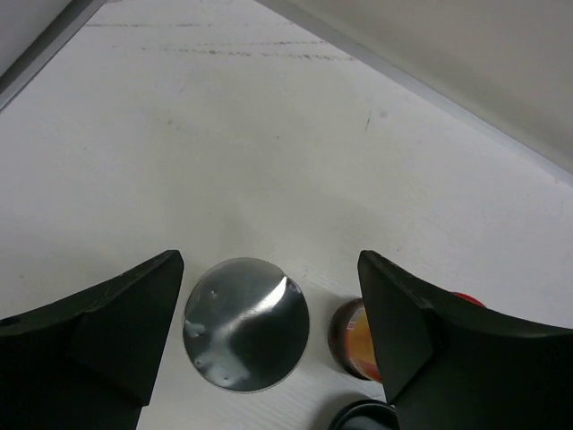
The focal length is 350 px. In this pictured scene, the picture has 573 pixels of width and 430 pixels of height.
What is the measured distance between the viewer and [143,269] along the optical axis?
12.0cm

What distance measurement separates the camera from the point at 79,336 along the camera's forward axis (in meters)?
0.077

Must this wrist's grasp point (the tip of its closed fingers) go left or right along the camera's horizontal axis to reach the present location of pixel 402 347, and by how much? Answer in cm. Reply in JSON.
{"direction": "right", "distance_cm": 3.8}

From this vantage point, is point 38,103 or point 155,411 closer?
point 155,411

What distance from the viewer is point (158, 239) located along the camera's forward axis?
0.986 ft

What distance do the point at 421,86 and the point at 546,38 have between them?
11.3cm

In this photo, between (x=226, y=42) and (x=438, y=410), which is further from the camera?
(x=226, y=42)

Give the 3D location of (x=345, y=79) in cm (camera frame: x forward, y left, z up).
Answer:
(37.1, -7.0, 15.0)

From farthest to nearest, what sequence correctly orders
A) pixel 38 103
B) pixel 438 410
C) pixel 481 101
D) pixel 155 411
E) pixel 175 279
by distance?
pixel 481 101 → pixel 38 103 → pixel 155 411 → pixel 175 279 → pixel 438 410

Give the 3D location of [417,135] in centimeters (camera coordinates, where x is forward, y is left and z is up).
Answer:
(37.0, -14.7, 9.0)

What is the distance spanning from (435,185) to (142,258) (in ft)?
0.958

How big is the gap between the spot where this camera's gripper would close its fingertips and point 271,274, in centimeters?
1.4

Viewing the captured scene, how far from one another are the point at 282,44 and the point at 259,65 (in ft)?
0.126

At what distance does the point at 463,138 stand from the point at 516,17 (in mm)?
118

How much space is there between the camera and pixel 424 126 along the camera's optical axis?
1.226ft

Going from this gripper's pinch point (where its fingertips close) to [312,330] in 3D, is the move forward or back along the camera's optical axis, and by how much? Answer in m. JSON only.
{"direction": "forward", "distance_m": 0.154}

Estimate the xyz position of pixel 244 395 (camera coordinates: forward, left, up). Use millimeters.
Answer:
(283, 29, -143)

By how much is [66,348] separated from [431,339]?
0.078 m

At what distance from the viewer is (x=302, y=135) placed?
0.346 meters

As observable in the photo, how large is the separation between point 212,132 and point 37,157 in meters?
0.153

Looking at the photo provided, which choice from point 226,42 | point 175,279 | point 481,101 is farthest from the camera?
point 481,101

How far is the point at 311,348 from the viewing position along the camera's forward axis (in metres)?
0.300

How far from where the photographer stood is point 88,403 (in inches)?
3.18

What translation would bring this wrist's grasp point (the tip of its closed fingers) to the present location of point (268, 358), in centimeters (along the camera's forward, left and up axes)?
(0.1, 0.0, -4.4)

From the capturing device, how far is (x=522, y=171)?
0.383m

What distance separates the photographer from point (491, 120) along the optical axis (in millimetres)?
387

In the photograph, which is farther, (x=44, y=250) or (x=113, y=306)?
(x=44, y=250)
